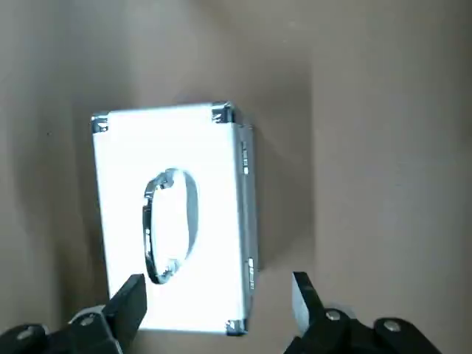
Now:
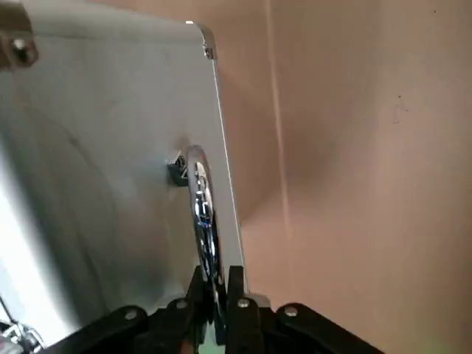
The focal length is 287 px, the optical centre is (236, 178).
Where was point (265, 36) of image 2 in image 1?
[299, 115]
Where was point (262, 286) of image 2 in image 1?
[281, 333]
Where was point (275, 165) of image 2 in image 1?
[300, 214]
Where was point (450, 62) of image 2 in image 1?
[434, 144]
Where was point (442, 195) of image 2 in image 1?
[440, 249]
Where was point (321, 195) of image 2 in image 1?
[338, 242]
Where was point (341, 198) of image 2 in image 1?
[355, 247]
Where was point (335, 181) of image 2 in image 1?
[350, 231]
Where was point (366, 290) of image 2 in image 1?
hidden
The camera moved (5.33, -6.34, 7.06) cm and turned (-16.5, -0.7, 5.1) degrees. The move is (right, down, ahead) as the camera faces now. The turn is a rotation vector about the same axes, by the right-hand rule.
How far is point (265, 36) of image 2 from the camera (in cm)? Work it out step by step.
Match in image 1: (299, 115)
Lens distortion: small
Corrected for the turn = (299, 115) rotated by (16.5, 0.7, -5.1) degrees = (300, 13)
Parallax in x = 300 − 265 = 35 px
Pixels from centre = 300 − 236 = 64 px
Depth = (focal length × move right − pixels from centre × move ahead) ÷ parallax = (287 × 5.33 − 64 × 7.06) ÷ 35 = (1529.71 − 451.84) ÷ 35 = 1077.87 ÷ 35 = 30.8 cm
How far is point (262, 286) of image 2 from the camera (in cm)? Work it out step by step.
Match in image 1: (281, 333)
Lens distortion: small
Corrected for the turn = (281, 333) rotated by (16.5, 0.7, -5.1) degrees = (289, 234)
Parallax in y = 234 − 286 = -52 px
Pixels from centre = 234 − 178 = 56 px
Depth = (focal length × move down − pixels from centre × move ahead) ÷ parallax = (287 × (-6.34) − 56 × 7.06) ÷ (-52) = (-1819.58 − 395.36) ÷ (-52) = -2214.94 ÷ (-52) = 42.6 cm
